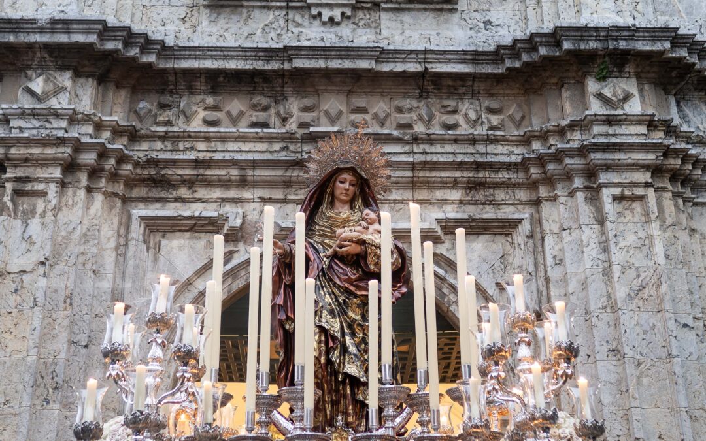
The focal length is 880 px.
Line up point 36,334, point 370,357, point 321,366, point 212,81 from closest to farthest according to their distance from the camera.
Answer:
1. point 370,357
2. point 321,366
3. point 36,334
4. point 212,81

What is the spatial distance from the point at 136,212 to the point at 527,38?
384cm

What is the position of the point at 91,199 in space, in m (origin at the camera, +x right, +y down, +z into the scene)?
(-2.25, -0.18, 7.57)

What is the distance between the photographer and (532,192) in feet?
26.1

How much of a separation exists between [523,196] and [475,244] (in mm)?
629

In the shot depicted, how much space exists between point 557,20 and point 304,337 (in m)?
5.78

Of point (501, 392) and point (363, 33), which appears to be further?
point (363, 33)

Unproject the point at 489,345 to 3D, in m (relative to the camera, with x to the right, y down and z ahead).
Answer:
(0.57, 0.52, 3.66)

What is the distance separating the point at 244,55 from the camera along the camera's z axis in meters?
8.11

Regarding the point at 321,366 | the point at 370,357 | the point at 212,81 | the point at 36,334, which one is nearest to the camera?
the point at 370,357

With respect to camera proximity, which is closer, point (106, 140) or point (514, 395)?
point (514, 395)

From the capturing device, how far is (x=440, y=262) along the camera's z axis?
25.7ft

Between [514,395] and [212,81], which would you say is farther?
[212,81]

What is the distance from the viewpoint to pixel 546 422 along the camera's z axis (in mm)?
3467

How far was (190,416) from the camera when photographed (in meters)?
4.04

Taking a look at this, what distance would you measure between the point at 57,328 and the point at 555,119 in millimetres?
4711

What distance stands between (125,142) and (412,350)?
5.01 metres

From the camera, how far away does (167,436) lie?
150 inches

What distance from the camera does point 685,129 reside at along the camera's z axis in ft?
26.3

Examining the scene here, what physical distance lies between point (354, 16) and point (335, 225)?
3.53m

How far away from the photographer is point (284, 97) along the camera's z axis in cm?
828

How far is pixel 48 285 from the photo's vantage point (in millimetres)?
7105

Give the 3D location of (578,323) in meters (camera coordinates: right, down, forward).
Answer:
(1.86, 0.85, 7.23)
